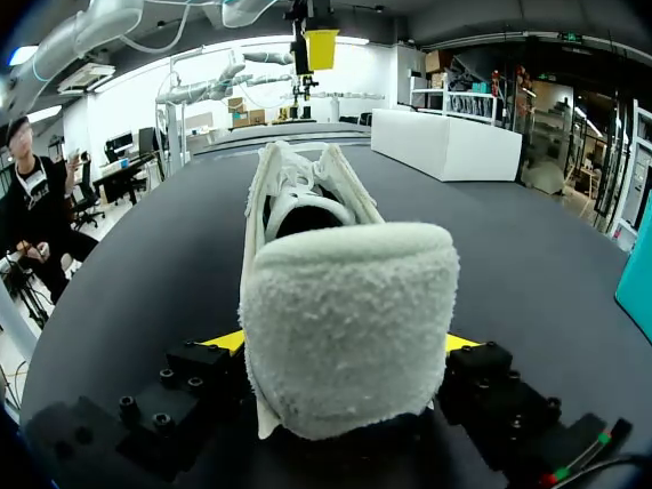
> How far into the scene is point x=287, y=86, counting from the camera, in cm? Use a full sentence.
Point x=287, y=86 is at a depth of 329.5cm.
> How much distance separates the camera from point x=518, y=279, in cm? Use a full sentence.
The range from the camera to point x=518, y=279 is 18.6cm.
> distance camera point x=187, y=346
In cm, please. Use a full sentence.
Looking through the camera, point x=187, y=346 is about 7.4cm away.
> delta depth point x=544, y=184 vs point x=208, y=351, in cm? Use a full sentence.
The range offset of point x=544, y=184 beyond point x=208, y=351 is 296.1cm.
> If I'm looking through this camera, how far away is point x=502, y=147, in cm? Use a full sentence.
Point x=502, y=147 is at a depth of 44.0cm.
